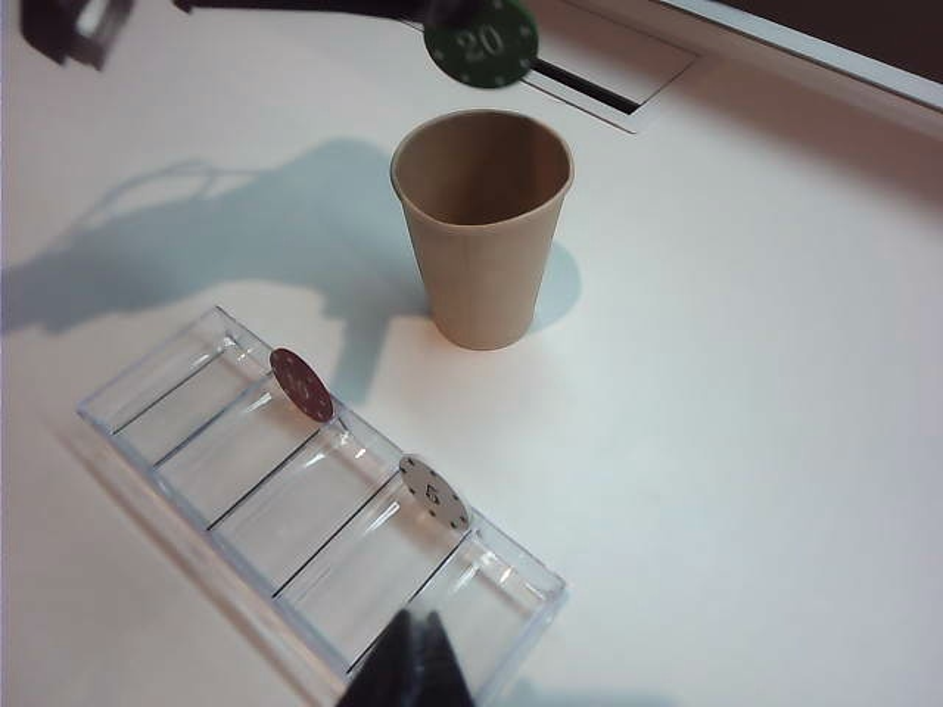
Input: Which one is farther, camera-wise: the chip at [482, 39] or the cup at [485, 234]?
Output: The cup.
Input: Length of the cup at [485, 234]? Measure in cm.
Output: My estimate is 10.6 cm.
Input: How wide is the cup at [485, 234] where the fingers would close on it? Measure in cm.
Output: My estimate is 6.6 cm.
